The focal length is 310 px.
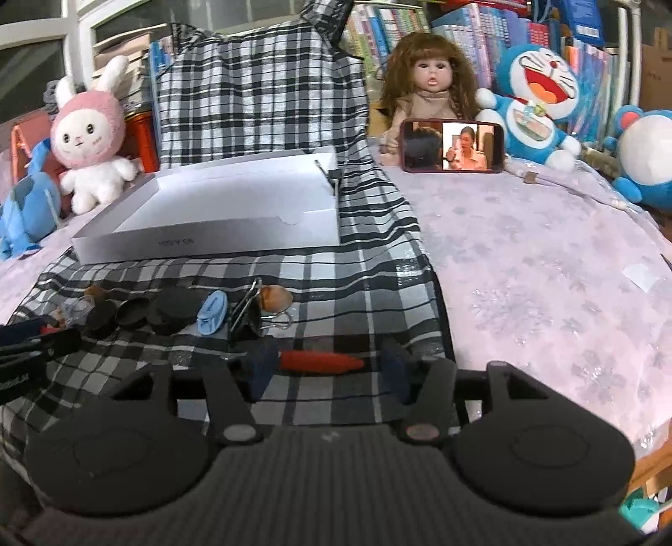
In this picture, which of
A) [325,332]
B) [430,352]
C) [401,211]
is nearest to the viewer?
[430,352]

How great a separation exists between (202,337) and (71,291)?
198 millimetres

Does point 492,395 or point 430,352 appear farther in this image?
point 430,352

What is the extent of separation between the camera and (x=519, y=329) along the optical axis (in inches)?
6.89

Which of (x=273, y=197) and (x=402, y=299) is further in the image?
(x=273, y=197)

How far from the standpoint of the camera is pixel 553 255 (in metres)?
0.23

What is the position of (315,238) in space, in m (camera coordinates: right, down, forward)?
(-0.015, -0.025, 0.262)

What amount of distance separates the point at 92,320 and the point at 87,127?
0.43 meters

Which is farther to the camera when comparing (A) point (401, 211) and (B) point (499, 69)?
(B) point (499, 69)

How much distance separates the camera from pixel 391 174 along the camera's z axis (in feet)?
1.41

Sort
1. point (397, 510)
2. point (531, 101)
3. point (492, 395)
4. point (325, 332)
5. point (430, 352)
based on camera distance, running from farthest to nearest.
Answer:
point (531, 101), point (325, 332), point (430, 352), point (492, 395), point (397, 510)

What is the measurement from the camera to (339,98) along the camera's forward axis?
0.49 m

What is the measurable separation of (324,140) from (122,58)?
1.468 feet

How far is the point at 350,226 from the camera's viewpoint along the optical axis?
296mm

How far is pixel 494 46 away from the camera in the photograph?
0.47 m

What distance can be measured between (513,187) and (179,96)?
1.920 ft

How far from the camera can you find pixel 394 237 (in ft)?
0.86

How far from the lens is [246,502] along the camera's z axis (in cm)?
3.7

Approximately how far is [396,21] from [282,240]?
55.7 centimetres

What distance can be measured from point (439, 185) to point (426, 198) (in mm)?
51

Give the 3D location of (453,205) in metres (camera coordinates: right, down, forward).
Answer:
(0.137, -0.071, 0.331)

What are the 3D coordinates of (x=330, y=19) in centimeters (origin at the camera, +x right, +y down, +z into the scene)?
(-0.4, -42.9, 41.5)

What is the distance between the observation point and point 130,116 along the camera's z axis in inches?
18.87
